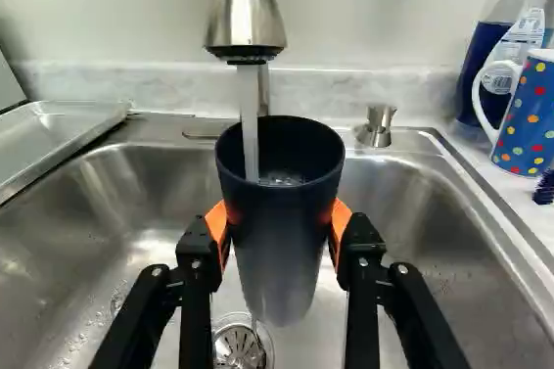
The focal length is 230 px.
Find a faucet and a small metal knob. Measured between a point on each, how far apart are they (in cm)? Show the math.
Faucet: at (246, 11), depth ≈ 13.2 cm
Small metal knob: at (378, 126), depth ≈ 35.8 cm
Offset across the image ≈ 17.5 cm
Depth offset = 35.8 − 13.2 = 22.6 cm
Straight-line distance = √(offset across the image² + depth offset²) = √(17.5² + 22.6²) = 28.6 cm
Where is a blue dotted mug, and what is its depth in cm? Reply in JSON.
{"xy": [542, 114], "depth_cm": 25.9}
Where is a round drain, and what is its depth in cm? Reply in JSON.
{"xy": [240, 353], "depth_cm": 32.7}
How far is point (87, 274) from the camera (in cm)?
36.2
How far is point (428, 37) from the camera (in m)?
0.387
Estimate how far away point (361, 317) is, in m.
0.097
